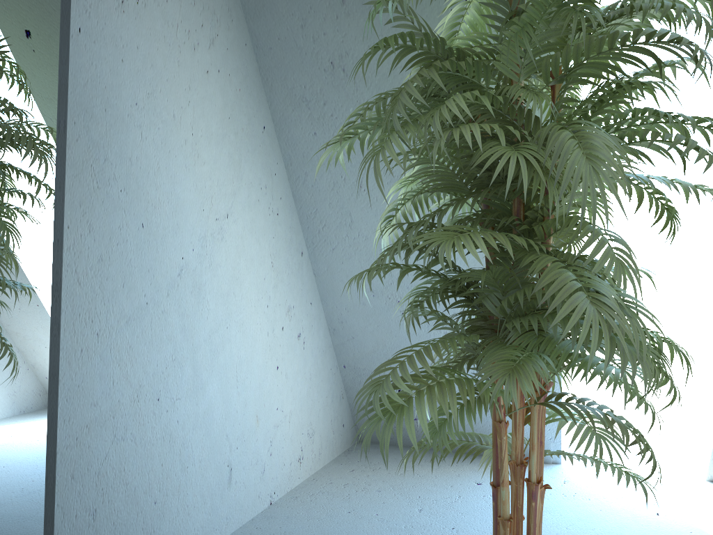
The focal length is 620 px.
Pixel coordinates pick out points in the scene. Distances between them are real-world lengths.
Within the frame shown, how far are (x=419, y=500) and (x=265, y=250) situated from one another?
1.25m

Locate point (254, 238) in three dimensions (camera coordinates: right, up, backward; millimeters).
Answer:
(-394, 112, -2383)

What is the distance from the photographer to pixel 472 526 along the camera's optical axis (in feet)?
7.76

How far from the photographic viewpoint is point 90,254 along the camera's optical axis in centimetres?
158

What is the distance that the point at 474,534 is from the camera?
90.4 inches

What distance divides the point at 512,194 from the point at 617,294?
413 mm

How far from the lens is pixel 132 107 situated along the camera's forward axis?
1719 mm

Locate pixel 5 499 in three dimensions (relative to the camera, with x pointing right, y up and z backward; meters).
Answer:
(-0.78, -0.51, -1.37)

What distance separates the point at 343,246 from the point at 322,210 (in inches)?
8.0

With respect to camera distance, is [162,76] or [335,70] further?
[335,70]

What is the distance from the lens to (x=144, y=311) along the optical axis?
1780 millimetres

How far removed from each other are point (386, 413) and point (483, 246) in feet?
1.19

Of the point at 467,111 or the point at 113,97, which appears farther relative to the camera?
the point at 113,97

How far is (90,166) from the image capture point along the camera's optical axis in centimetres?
157

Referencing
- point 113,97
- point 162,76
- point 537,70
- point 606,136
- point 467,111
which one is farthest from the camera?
point 162,76

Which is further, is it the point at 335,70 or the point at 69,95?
the point at 335,70

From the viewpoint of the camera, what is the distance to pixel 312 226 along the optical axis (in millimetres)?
2766

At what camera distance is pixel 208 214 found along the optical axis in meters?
2.08

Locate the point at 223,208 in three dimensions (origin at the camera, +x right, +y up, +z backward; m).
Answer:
(-0.47, 0.21, -2.17)

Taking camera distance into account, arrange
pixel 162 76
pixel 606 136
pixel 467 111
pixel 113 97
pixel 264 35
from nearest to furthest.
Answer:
pixel 606 136, pixel 467 111, pixel 113 97, pixel 162 76, pixel 264 35

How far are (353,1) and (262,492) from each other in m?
1.89

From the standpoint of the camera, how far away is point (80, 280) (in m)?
1.55

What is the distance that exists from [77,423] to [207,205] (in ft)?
2.70
